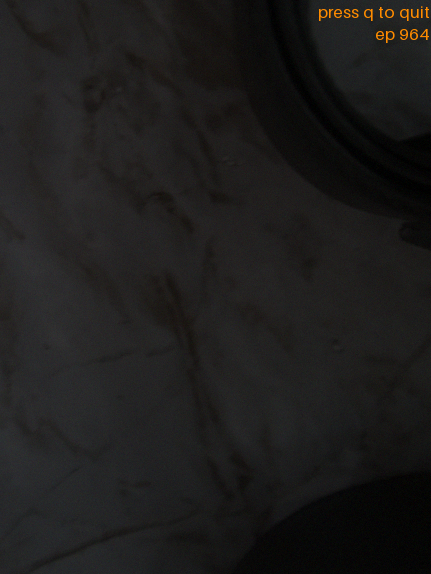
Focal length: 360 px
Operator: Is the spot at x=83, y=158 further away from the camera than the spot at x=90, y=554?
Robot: no
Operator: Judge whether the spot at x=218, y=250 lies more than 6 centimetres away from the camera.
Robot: yes
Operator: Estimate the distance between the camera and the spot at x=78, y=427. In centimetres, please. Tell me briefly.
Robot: Roughly 12.7 centimetres.
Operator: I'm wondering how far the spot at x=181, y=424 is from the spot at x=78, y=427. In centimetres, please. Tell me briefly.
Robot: About 3.2 centimetres.
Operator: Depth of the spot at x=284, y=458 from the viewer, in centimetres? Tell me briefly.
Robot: 12.1 centimetres or so.
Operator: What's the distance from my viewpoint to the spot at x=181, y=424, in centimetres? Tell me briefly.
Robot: Roughly 12.2 centimetres from the viewpoint.
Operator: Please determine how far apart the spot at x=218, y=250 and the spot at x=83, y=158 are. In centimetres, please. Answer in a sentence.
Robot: It's about 4.8 centimetres.
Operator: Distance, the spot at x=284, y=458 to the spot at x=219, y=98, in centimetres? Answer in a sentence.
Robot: My estimate is 10.8 centimetres.
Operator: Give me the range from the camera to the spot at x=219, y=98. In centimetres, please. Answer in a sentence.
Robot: It's roughly 9.3 centimetres from the lens.
